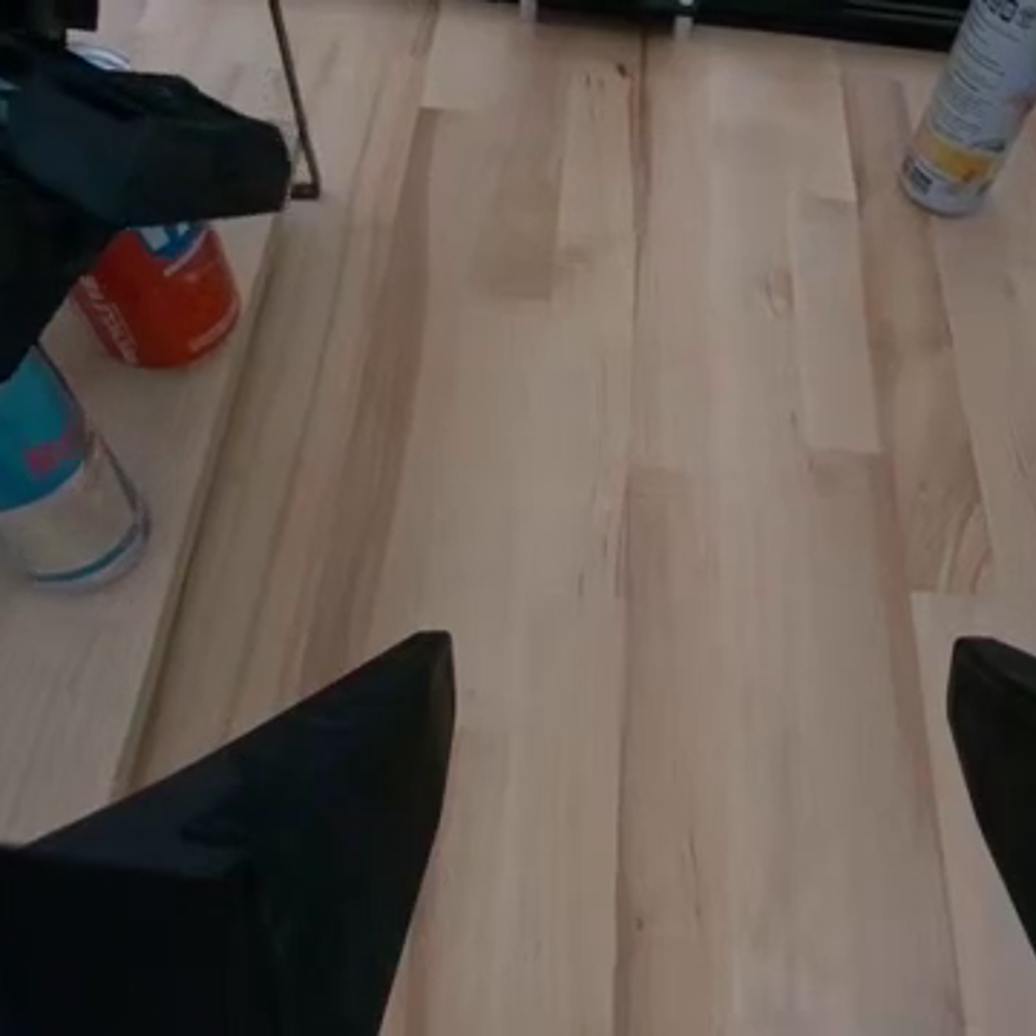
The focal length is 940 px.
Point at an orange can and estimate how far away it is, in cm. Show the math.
Location: (159, 292)
Edge pixels: (91, 319), (228, 273)
Apparent size = sqrt((228 - 91)^2 + (319 - 273)^2) = 145 px
Physical size ≈ 5.8 cm
Depth = focal length * physical size / apparent size = 940 * 5.8 / 145 = 37.6 cm
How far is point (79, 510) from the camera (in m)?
0.332
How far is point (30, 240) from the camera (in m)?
0.243
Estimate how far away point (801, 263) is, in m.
0.557
